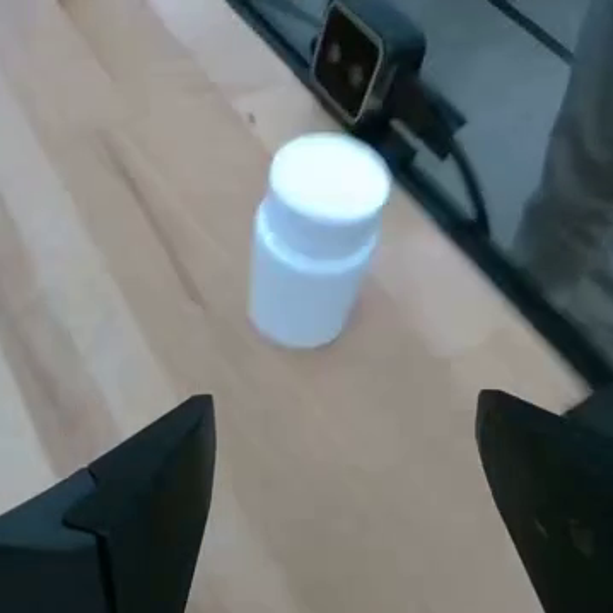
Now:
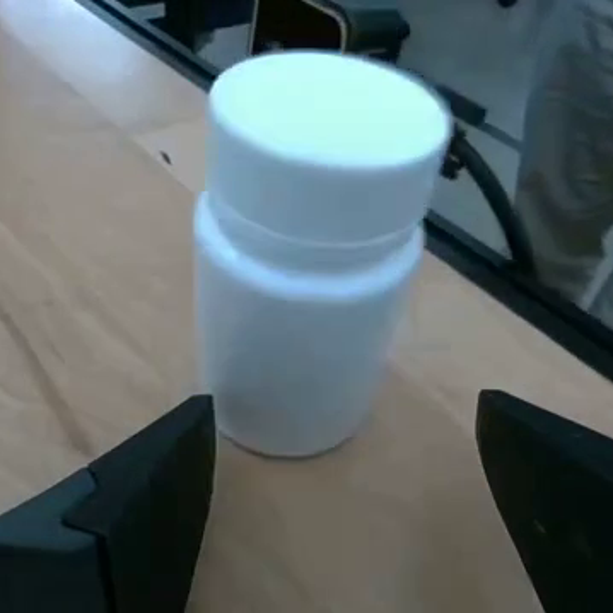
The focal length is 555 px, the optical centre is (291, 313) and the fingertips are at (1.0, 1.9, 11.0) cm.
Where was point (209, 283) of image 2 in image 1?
[258, 252]
